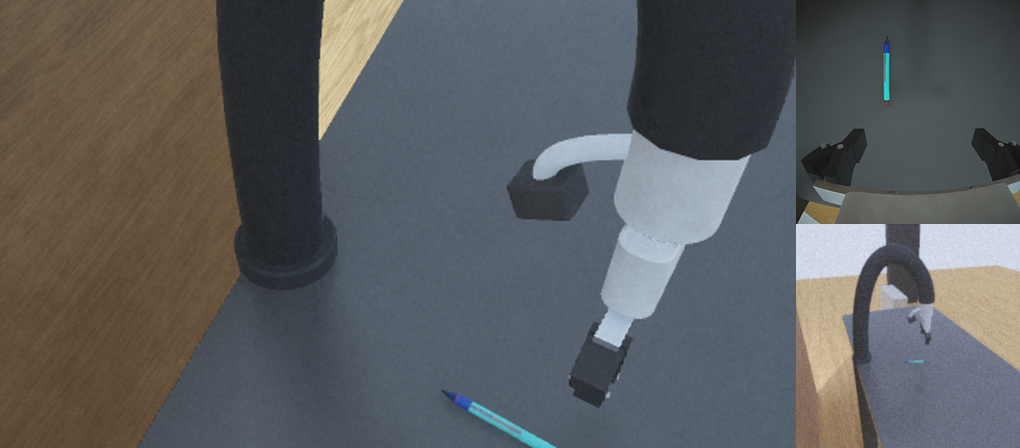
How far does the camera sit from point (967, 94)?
18.6 centimeters
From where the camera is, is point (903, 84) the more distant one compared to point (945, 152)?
no
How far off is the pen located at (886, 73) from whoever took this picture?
17.4 centimeters
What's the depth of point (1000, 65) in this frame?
16.3 centimeters
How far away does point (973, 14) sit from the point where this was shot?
13.9 centimeters
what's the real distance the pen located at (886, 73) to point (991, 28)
18.5 centimeters
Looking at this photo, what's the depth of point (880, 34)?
16.1 centimeters
